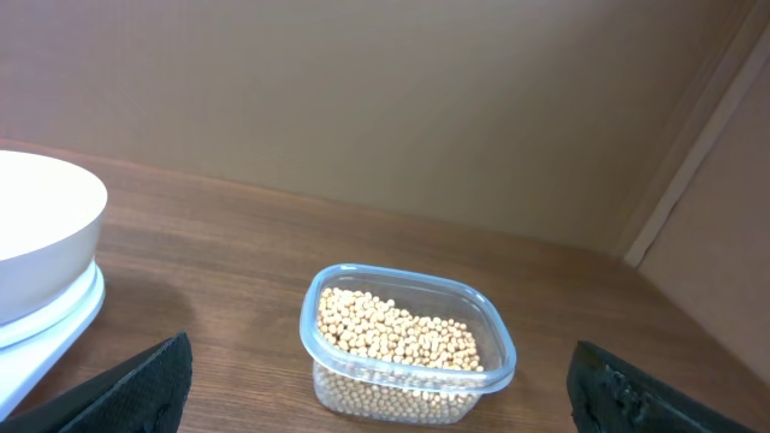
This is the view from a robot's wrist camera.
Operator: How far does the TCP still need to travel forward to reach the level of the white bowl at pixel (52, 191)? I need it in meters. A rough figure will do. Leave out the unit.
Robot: 0.23
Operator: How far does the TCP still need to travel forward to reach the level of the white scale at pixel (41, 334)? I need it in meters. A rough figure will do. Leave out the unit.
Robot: 0.13
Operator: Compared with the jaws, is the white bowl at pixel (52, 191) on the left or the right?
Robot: left
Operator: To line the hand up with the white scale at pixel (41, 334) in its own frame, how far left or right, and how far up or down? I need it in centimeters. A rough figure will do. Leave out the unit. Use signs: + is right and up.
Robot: -23, -11
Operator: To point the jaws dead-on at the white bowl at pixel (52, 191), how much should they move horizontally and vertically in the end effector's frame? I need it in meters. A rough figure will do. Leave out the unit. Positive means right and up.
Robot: -0.28, -0.04
